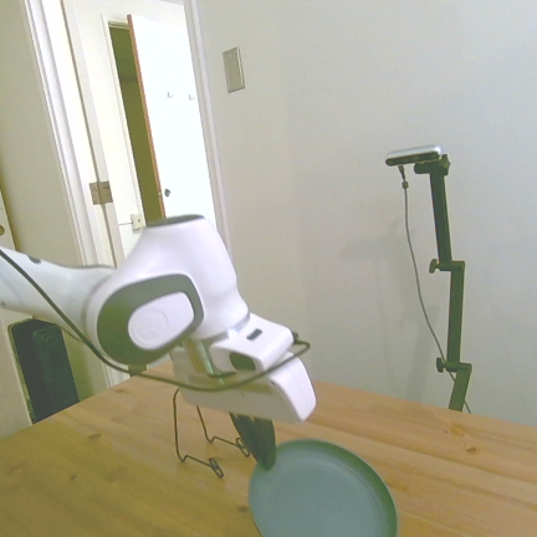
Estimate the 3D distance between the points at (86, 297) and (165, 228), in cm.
11.0
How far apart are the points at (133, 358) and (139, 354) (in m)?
0.008
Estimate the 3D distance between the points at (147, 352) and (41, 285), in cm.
15.3
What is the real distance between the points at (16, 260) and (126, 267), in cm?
11.9
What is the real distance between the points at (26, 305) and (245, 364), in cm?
24.2
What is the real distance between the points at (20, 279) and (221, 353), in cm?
22.6
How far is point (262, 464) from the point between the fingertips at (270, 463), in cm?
1.3
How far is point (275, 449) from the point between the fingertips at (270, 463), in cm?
2.5
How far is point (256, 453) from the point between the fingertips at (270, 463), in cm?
2.8
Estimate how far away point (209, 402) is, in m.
0.635
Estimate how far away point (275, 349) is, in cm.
52.9
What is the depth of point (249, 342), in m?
0.539
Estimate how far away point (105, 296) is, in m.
0.473
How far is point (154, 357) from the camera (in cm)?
48.6
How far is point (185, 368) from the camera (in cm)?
63.0
